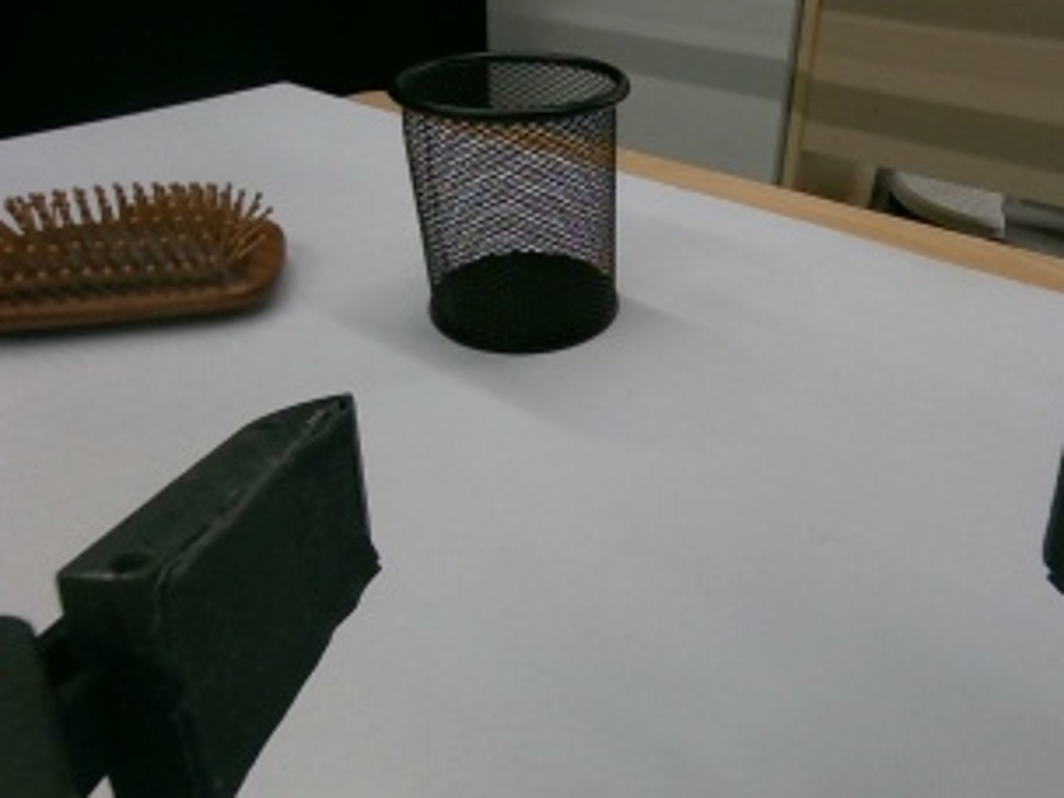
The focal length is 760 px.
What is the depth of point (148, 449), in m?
0.25
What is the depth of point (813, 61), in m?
1.39
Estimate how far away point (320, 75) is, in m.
1.50
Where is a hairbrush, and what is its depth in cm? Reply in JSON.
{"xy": [110, 257], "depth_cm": 32.1}
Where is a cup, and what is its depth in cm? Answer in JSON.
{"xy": [512, 204], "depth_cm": 27.6}
